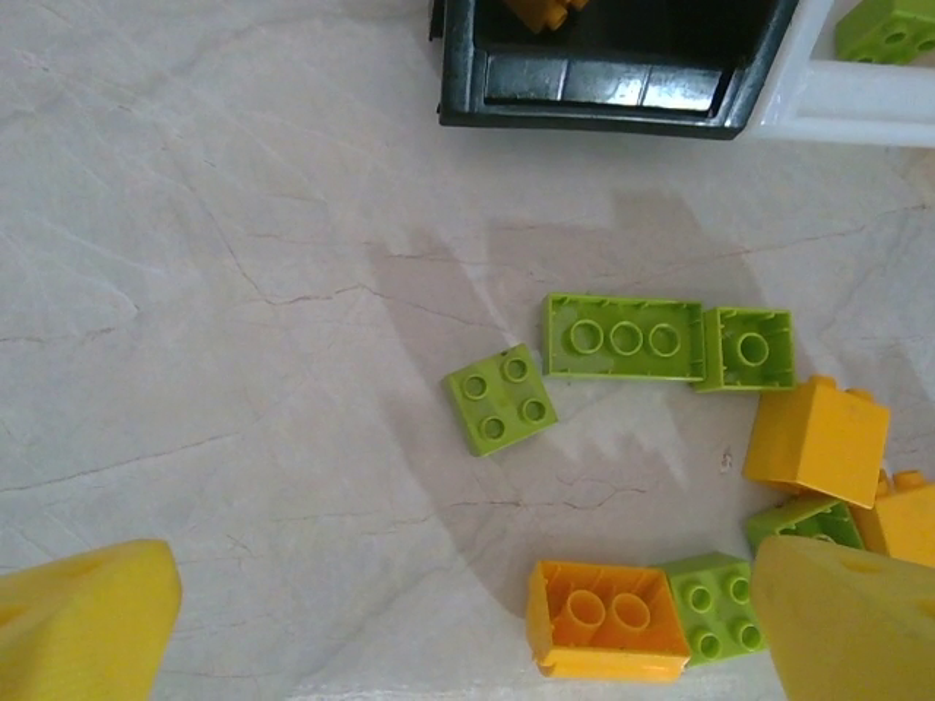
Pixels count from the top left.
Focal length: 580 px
Quick one: lateral offset from the jaws to the white container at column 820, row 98?
[A] 14 cm to the right
[B] 14 cm to the left
Answer: [A] 14 cm to the right
What is the fingertip distance to the yellow-orange brick at column 820, row 434?
[A] 33 cm
[B] 17 cm
Answer: [B] 17 cm
Within 2.1 cm, is the end effector aimed at the green lego at column 498, row 393?
[A] No
[B] Yes
Answer: [A] No
I want to know how far the green lego at column 498, row 393 is from the camera.
[A] 33 cm
[B] 21 cm
[C] 13 cm
[D] 8 cm
Answer: [B] 21 cm
by how far is the white container above or below the gripper axis in the wrist cam image
[A] 6 cm down
[B] 6 cm up
Answer: [B] 6 cm up
Could you tell me how far to the left or right the green brick at column 709, row 584 is from the fingers?
[A] 9 cm to the left
[B] 9 cm to the right
Answer: [B] 9 cm to the right
